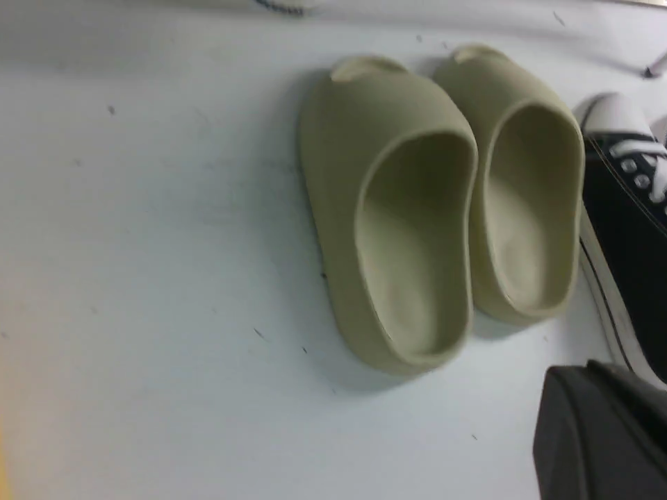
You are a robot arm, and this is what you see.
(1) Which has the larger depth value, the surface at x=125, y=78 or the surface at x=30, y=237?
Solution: the surface at x=125, y=78
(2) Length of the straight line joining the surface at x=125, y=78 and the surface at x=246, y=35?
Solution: ~4 inches
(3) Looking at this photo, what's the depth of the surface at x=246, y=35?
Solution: ~19 inches
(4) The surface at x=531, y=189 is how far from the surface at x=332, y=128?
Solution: ~6 inches
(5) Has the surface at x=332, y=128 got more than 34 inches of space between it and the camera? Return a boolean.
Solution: false
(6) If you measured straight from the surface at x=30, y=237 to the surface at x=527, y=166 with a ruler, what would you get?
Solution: ~13 inches
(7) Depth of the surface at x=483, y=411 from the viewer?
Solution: ~17 inches
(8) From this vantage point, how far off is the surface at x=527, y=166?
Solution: ~19 inches
